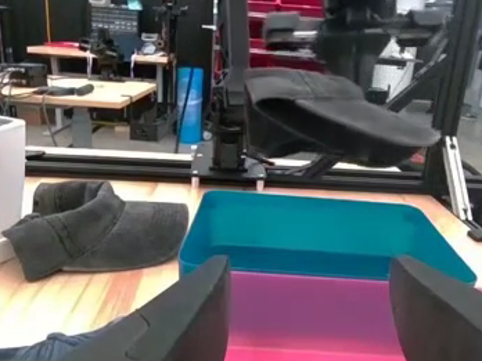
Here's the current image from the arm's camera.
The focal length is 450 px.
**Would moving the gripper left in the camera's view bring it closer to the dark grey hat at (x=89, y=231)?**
yes

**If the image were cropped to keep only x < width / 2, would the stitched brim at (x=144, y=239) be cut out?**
no

